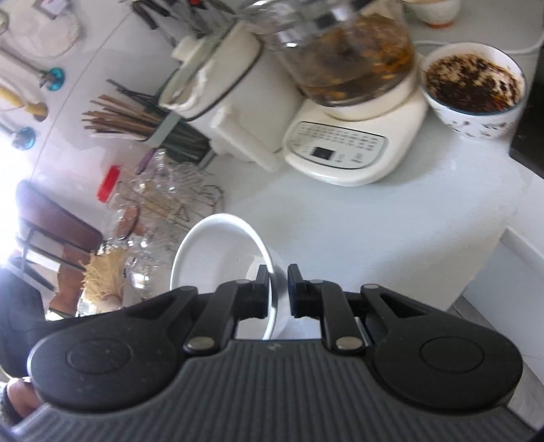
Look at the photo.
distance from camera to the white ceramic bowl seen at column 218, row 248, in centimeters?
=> about 18.8 centimeters
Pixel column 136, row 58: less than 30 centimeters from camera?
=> no
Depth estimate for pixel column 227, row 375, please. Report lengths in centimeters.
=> about 4.5 centimeters
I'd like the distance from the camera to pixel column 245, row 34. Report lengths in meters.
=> about 0.272 meters
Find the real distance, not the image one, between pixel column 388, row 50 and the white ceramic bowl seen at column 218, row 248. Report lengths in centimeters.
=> about 23.8 centimeters
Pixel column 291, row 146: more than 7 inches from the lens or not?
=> yes
